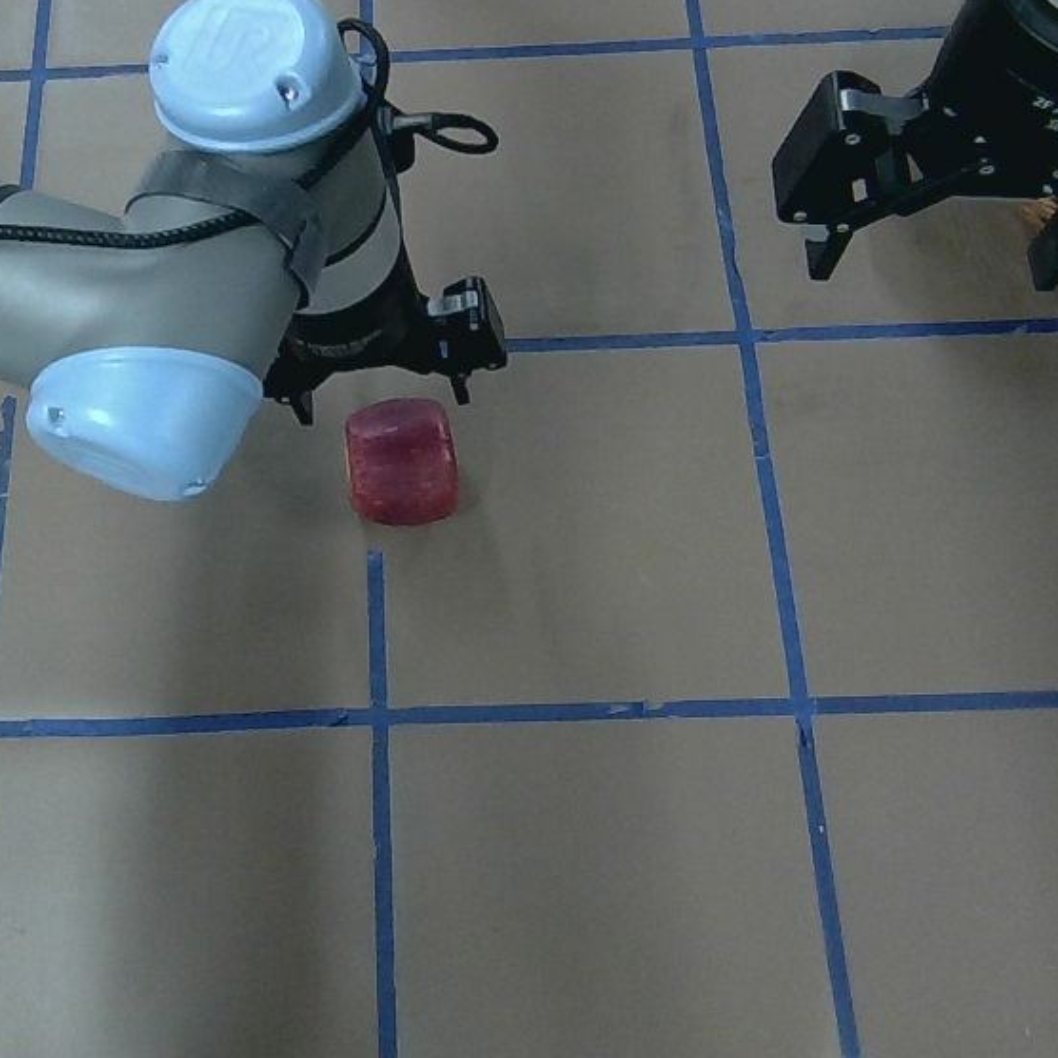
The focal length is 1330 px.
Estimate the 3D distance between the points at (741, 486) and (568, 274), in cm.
18.1
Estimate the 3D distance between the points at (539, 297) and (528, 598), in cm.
20.7
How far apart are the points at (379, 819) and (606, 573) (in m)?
0.200
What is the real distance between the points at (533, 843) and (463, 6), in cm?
59.2
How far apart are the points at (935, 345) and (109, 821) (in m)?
0.597
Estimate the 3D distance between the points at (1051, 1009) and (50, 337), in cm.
63.5
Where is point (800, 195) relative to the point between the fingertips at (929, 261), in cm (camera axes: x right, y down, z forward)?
-7.3, -2.1, -5.3
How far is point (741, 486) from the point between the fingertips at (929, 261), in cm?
29.6
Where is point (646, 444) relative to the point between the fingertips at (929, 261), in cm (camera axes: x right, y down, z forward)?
-5.3, 9.2, 28.7
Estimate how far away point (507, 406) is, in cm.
86.2
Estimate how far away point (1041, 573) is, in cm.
79.9
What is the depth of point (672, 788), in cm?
76.0
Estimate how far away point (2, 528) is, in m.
0.848
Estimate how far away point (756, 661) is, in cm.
78.7
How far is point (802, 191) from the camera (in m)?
0.502
